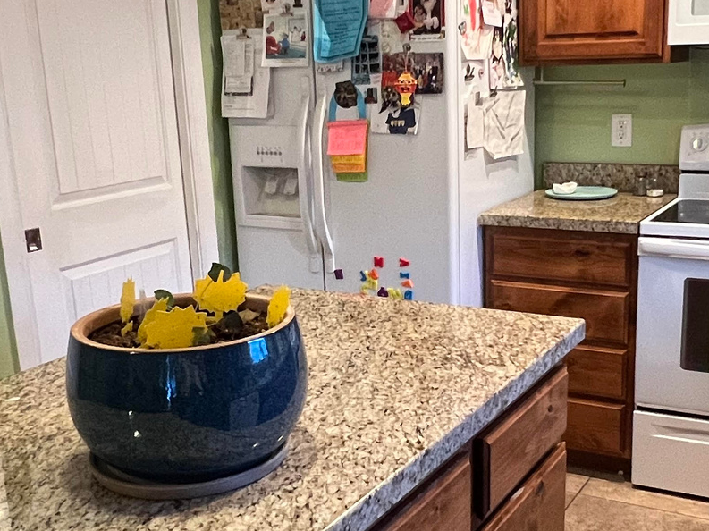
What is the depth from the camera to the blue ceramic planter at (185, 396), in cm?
96.9
